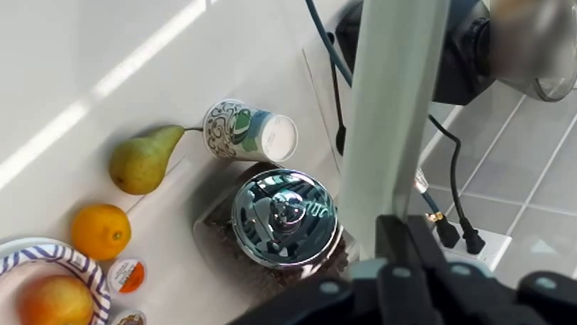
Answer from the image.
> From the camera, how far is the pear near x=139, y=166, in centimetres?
61.1
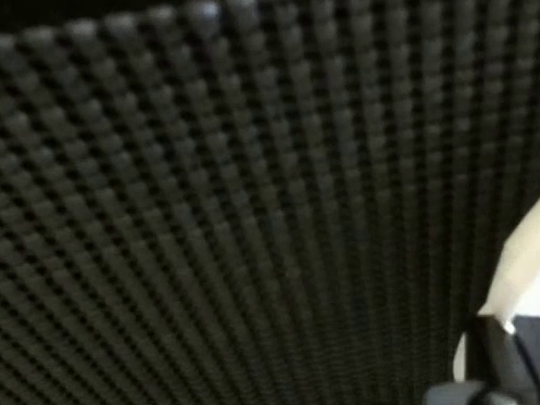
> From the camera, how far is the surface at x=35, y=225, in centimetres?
14.3
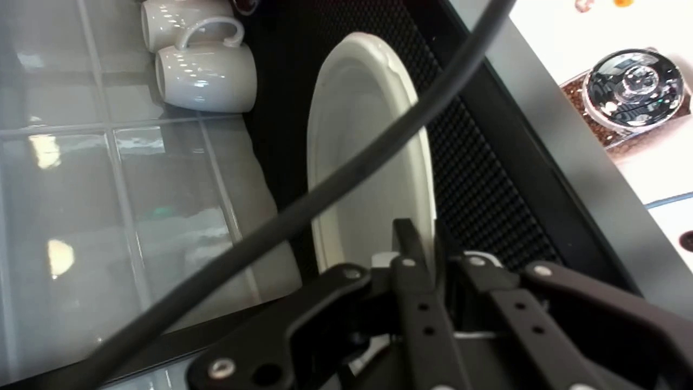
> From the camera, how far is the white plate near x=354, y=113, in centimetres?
23.1
